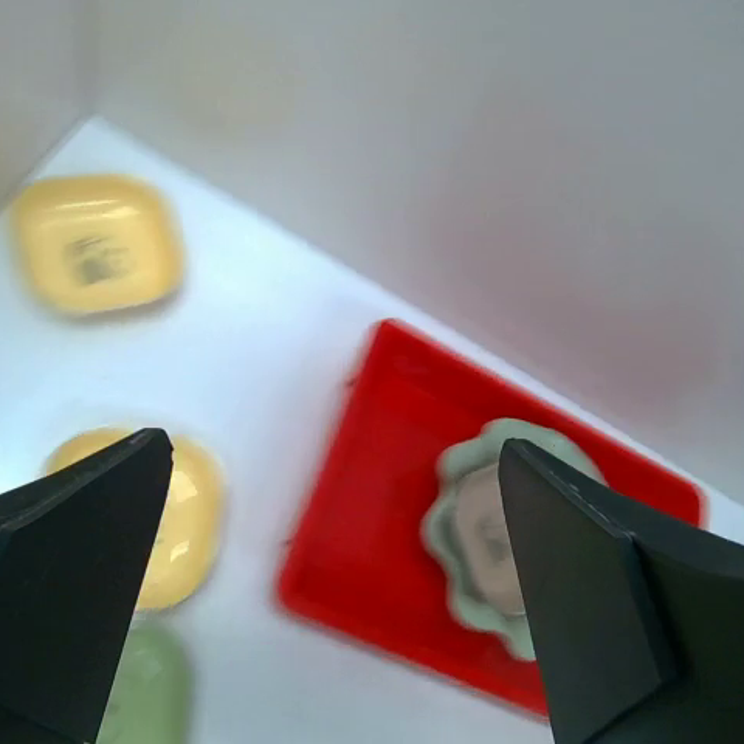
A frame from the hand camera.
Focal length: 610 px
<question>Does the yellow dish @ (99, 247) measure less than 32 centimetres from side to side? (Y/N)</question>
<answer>Y</answer>
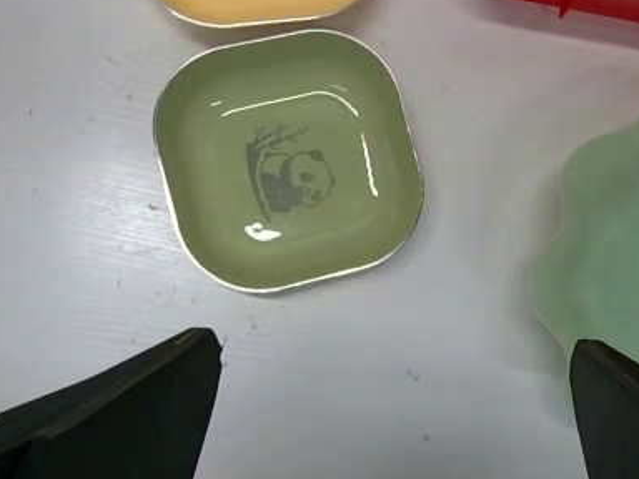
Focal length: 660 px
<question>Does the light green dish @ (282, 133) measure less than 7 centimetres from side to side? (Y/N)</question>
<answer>N</answer>
